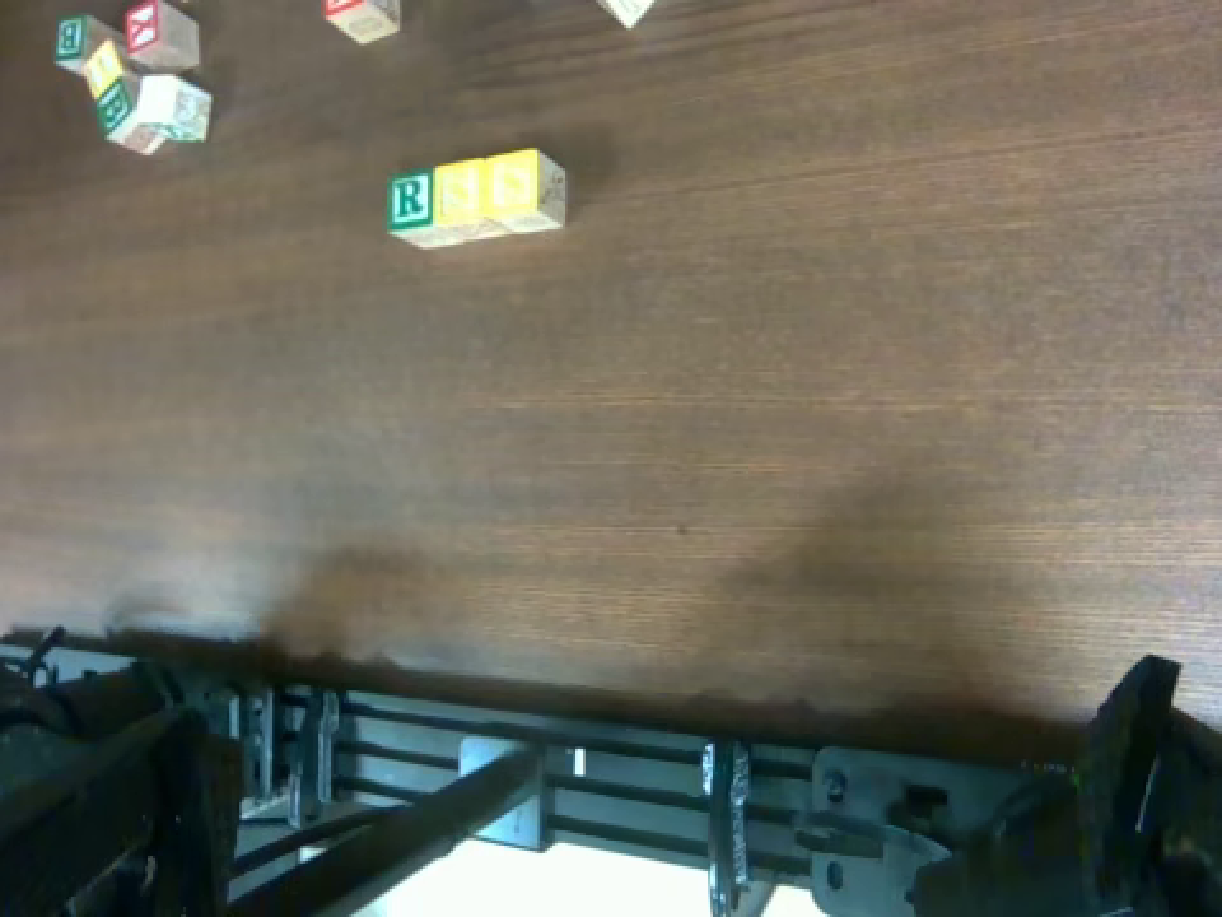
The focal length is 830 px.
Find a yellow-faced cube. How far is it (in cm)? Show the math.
Pixel: (528, 177)
Endpoints: (488, 193), (567, 188)
Apparent size = sqrt((567 - 488)**2 + (193 - 188)**2) = 79 px
Physical size ~ 4.0 cm
Depth = focal length * physical size / apparent size = 830 * 4.0 / 79 = 42.0 cm
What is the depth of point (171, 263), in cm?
54.9
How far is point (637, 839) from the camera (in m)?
0.390
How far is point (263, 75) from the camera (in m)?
0.522
